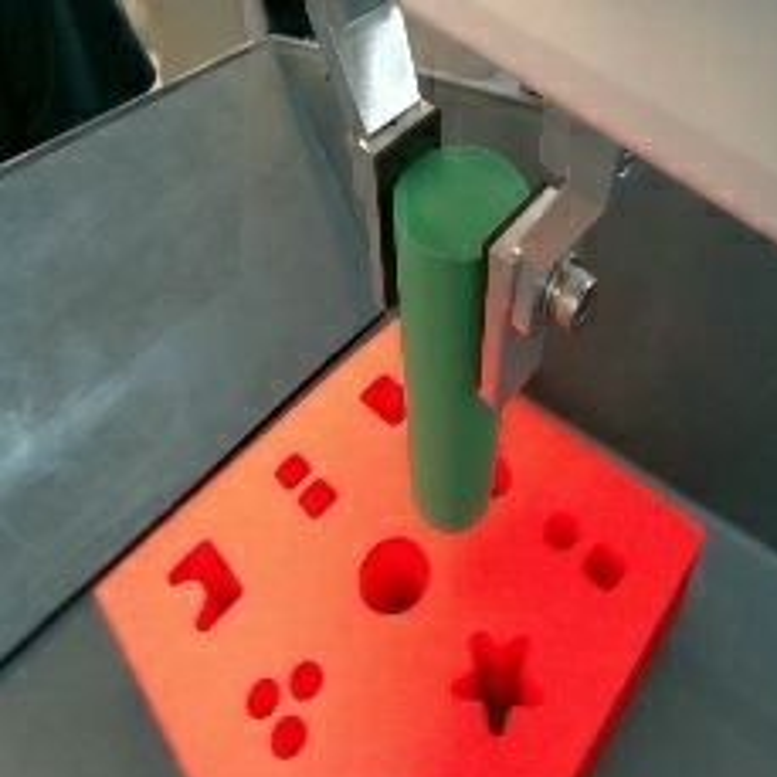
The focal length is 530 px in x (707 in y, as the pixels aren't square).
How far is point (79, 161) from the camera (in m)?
0.377
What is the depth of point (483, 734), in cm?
21.8
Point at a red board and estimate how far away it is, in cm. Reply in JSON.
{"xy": [334, 676], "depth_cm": 23.9}
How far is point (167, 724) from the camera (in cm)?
23.4
